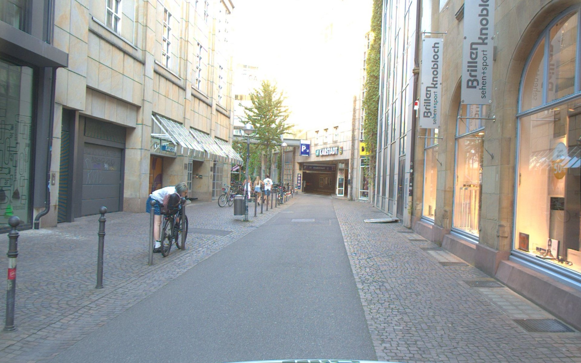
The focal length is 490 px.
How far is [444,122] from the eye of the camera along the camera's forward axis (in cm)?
1226

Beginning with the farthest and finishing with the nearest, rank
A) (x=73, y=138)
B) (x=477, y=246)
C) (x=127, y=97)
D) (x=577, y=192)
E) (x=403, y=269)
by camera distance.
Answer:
(x=127, y=97) > (x=73, y=138) > (x=477, y=246) > (x=403, y=269) > (x=577, y=192)

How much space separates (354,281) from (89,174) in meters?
11.8

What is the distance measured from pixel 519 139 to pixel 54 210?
11236mm

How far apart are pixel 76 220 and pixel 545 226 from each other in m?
12.5

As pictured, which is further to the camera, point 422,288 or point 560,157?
point 560,157

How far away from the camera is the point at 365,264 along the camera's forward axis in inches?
350

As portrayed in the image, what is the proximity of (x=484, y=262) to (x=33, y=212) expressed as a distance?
10321mm

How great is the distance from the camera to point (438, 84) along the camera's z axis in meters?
12.2

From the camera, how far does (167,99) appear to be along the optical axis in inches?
841

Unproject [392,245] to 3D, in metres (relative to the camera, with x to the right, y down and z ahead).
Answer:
(2.30, 1.50, 11.49)

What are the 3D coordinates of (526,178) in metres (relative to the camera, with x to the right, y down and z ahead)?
(3.70, 0.00, 7.80)

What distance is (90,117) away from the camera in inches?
618

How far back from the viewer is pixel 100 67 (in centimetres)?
1524

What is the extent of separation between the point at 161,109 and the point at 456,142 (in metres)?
13.2

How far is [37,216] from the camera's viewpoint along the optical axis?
1205 cm

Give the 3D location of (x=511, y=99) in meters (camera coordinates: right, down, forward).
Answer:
(3.46, -1.21, 7.82)

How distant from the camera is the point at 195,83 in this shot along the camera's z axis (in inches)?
1035

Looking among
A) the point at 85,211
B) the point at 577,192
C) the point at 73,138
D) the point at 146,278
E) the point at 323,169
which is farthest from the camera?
the point at 323,169

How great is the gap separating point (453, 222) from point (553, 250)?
3.83 m

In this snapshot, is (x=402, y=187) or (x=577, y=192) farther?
(x=402, y=187)

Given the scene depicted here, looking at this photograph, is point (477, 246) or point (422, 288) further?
point (477, 246)

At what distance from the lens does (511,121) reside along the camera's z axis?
25.6 feet
